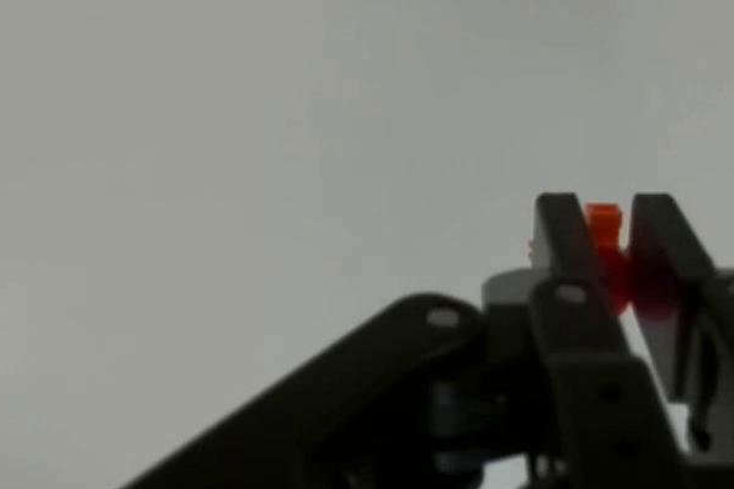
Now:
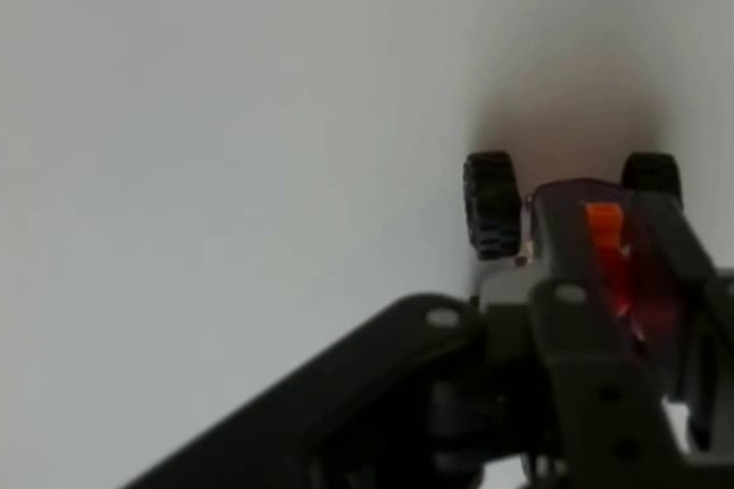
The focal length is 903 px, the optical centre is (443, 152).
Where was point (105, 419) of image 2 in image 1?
out of view
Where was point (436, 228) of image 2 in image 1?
out of view
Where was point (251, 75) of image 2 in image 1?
hidden
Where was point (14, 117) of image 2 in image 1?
hidden
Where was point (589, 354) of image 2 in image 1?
on the gripper
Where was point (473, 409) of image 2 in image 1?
on the gripper
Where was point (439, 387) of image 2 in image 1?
on the gripper
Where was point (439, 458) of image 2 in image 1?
on the gripper
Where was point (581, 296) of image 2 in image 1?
on the gripper
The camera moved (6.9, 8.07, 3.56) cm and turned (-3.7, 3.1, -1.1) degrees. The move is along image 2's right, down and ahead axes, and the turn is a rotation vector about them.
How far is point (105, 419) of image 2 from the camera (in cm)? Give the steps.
In image 1: out of view, so can't triangulate
Estimated depth ~ 26.2 cm
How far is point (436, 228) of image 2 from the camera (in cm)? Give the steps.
In image 1: out of view, so can't triangulate
Estimated depth ~ 24.6 cm
